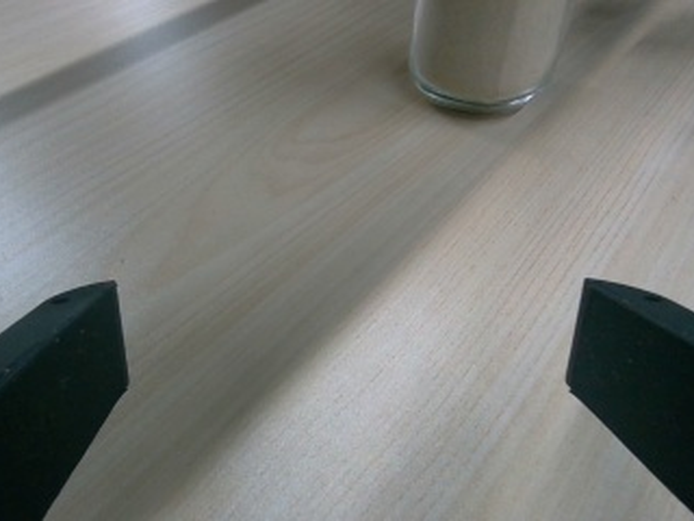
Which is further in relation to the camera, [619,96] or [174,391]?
[619,96]

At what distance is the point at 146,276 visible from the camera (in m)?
0.19

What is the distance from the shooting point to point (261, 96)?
0.29 metres

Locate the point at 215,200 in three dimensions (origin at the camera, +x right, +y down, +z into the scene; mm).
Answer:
(-64, -29, 224)

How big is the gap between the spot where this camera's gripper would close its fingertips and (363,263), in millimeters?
89

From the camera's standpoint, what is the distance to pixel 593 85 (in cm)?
30.0

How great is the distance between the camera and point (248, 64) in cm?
31.6

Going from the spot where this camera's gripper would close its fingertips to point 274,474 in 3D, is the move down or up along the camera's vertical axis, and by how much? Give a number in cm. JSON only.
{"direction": "down", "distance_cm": 6.0}

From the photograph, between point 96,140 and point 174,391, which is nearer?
point 174,391

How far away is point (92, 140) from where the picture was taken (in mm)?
251

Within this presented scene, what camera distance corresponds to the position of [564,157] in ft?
0.83

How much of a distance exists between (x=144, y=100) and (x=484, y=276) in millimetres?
227

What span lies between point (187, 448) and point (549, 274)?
154 millimetres

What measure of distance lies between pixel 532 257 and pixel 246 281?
0.12 metres

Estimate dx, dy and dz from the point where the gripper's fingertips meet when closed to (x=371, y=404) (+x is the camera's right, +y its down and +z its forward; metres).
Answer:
(0.007, 0.042, 0.047)

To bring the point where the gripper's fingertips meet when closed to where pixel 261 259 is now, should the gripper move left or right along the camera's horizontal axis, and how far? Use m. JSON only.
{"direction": "left", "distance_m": 0.038}

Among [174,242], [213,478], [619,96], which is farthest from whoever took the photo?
[619,96]

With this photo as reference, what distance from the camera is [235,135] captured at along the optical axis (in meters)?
0.26

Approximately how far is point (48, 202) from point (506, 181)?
0.23 m

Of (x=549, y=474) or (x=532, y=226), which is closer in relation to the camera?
(x=549, y=474)

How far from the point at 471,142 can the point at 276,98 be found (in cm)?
11.9

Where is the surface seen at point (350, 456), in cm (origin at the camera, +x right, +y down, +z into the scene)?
(0.1, 6.2, 14.8)

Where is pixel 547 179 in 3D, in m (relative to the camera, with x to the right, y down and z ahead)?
(0.098, -0.040, 0.241)

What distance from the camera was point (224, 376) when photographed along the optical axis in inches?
6.52

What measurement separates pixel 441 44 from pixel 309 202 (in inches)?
4.80

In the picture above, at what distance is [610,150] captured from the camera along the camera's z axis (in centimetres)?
25.7

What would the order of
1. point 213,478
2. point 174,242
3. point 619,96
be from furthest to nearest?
1. point 619,96
2. point 174,242
3. point 213,478
